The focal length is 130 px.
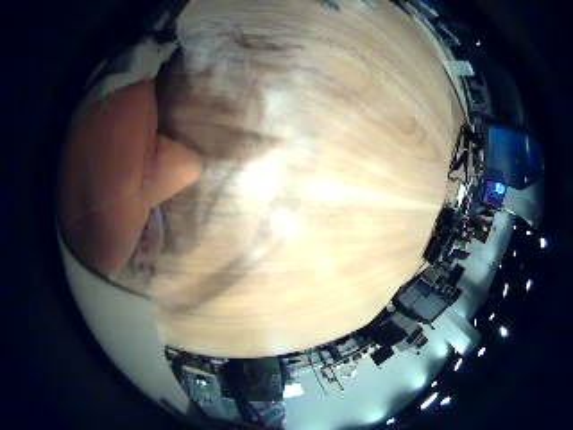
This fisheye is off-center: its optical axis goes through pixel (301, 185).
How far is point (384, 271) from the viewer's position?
0.14 meters

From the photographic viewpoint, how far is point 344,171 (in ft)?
0.26

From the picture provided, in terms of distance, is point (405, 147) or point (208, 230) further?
point (405, 147)

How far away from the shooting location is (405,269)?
17.6 centimetres

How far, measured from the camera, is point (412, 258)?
172 millimetres

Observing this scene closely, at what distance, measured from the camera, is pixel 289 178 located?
0.228 ft

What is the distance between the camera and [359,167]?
0.267 ft

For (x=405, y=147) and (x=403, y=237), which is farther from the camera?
(x=403, y=237)

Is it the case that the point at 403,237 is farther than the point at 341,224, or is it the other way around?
the point at 403,237

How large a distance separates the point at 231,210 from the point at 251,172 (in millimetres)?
22

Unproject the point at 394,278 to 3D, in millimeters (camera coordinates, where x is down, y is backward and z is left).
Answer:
(138, -168, -156)

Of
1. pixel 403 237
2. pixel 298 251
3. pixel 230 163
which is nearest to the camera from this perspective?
pixel 230 163

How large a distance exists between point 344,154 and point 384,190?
49mm

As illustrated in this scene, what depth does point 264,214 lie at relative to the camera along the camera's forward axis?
2.79 inches

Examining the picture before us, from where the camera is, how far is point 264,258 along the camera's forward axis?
0.08 m

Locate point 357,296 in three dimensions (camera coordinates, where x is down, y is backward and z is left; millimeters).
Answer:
(131, -139, -73)

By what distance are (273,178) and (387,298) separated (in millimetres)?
327

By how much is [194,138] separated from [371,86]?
11.1 centimetres

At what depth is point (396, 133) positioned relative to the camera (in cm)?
8.5

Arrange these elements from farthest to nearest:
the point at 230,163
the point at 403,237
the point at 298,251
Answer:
the point at 403,237
the point at 298,251
the point at 230,163

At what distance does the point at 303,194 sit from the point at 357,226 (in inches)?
2.07

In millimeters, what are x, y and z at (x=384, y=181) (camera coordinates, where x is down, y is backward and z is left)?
(-10, -93, -64)
